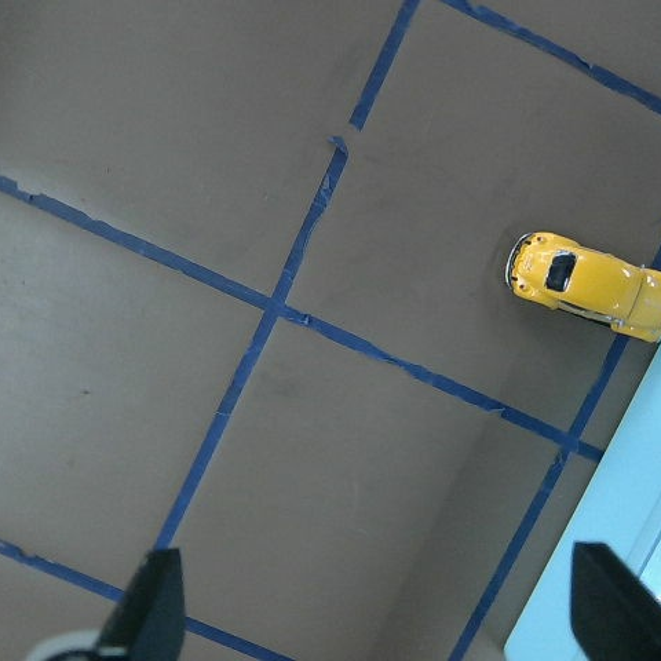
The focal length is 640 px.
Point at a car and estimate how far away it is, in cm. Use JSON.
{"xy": [559, 274], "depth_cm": 41.7}
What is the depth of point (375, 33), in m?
0.43
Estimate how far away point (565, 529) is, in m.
0.48
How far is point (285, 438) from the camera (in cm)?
45.8
